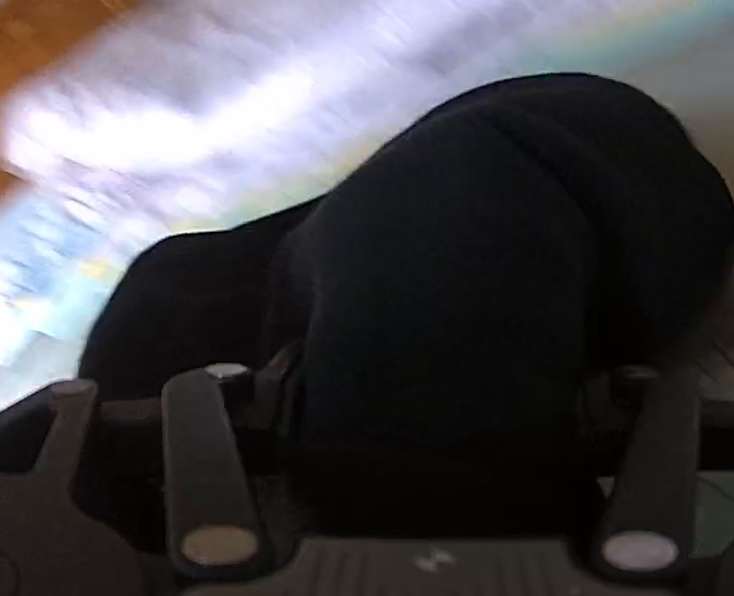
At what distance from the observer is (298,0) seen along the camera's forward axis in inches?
34.13

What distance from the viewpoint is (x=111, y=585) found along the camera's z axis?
0.056 m

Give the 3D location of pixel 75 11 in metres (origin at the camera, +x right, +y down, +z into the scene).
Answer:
(-0.686, -0.626, 1.449)

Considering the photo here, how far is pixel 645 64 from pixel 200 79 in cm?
66.6

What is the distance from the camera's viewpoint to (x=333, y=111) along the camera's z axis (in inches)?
27.88

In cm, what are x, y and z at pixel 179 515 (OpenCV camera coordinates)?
(-1.9, 2.2, 6.7)

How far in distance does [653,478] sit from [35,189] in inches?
43.28

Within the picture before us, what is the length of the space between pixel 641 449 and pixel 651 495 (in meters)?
0.010

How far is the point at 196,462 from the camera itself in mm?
77

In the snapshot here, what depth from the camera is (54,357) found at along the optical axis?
62.7cm

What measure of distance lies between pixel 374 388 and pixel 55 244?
2.995 feet

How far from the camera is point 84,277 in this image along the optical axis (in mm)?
742

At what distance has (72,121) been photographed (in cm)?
95.7

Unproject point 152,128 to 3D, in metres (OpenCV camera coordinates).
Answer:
(-0.280, -0.211, 0.877)

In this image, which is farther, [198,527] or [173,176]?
[173,176]

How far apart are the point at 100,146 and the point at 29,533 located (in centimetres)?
97.2

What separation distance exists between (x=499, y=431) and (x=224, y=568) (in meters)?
0.047

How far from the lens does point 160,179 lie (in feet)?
3.013

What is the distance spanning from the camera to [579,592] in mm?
54
